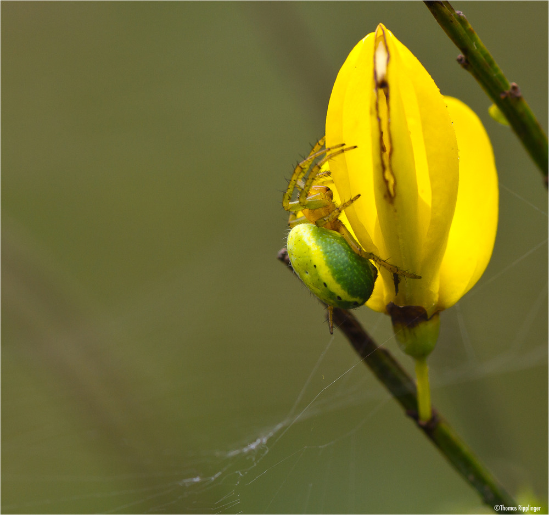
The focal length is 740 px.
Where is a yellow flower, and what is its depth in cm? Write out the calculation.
Position in the image: (411, 175)
Endpoints: (370, 35), (449, 304)
Size in pixels = sqrt((449 - 370)**2 + (304 - 35)**2) = 280 px
Real size ~ 1.5 cm
Distance from the camera = focal length * real size / size in pixels = 740 * 1.5 / 280 = 4.0 cm
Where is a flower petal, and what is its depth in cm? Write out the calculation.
Position in the image: (470, 208)
Endpoints: (455, 302), (475, 115)
Size in pixels = sqrt((475 - 455)**2 + (302 - 115)**2) = 188 px
Real size ~ 1.1 cm
Distance from the camera = focal length * real size / size in pixels = 740 * 1.1 / 188 = 4.3 cm
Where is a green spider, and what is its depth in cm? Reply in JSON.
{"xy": [328, 237], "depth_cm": 4.7}
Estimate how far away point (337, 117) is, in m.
0.04
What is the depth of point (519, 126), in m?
0.04
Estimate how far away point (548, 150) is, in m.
0.04
